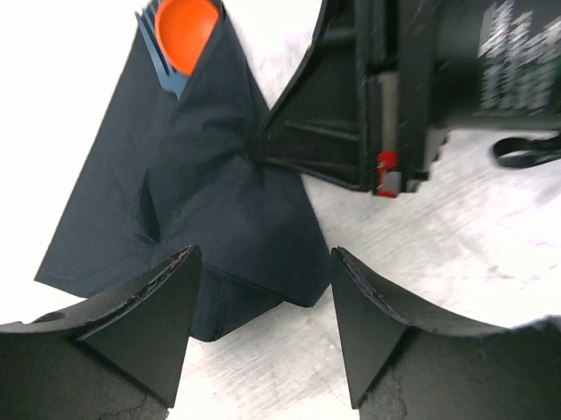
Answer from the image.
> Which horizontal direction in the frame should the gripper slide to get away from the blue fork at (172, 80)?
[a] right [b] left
[a] right
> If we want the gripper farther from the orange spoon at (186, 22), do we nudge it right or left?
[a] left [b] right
[b] right
